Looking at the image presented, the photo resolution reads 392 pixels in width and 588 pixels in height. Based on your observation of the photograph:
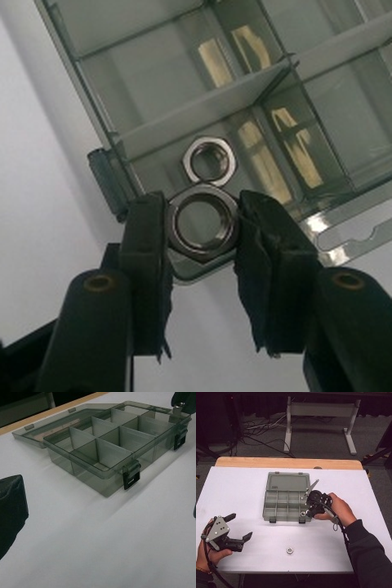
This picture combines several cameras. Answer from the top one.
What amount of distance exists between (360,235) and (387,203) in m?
0.015

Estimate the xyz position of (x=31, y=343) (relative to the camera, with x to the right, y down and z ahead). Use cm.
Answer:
(-2.9, 2.6, 6.2)

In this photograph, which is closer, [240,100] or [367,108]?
[240,100]

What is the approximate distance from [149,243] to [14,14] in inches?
5.29

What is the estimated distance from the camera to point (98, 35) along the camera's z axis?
143mm

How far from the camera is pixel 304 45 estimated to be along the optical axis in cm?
16.7

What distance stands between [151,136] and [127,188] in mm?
22

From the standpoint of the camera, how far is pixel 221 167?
143mm

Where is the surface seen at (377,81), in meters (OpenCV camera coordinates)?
(0.080, -0.051, 0.171)

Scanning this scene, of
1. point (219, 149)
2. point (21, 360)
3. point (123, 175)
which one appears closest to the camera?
point (21, 360)

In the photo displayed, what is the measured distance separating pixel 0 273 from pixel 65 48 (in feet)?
0.299

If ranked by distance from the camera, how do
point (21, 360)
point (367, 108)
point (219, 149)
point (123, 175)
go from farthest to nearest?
point (367, 108), point (219, 149), point (123, 175), point (21, 360)

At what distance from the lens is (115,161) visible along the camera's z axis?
115mm

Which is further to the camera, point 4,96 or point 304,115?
point 4,96

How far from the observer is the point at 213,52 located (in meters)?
0.161

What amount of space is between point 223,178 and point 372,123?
80mm

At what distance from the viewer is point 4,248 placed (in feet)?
0.476

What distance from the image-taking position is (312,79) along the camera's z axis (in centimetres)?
16.7

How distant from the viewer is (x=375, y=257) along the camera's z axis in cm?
16.7

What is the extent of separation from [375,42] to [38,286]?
168 millimetres

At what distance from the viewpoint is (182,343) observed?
15.3cm

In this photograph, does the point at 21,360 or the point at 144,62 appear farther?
the point at 144,62

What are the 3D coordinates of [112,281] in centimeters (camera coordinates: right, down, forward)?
(-1.6, 1.6, 6.8)
